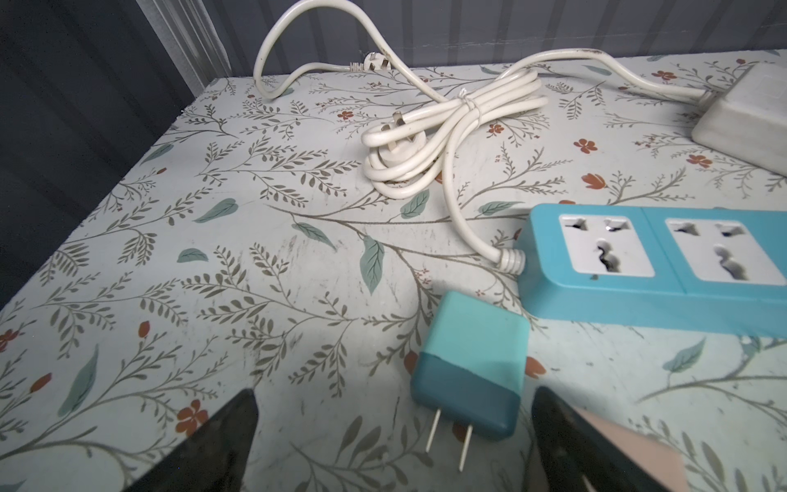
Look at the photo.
(1) The blue square socket block at (x=711, y=284): offset from the fingertips, in the hand frame in centimetres?
Solution: 14 centimeters right, 2 centimeters up and 4 centimeters forward
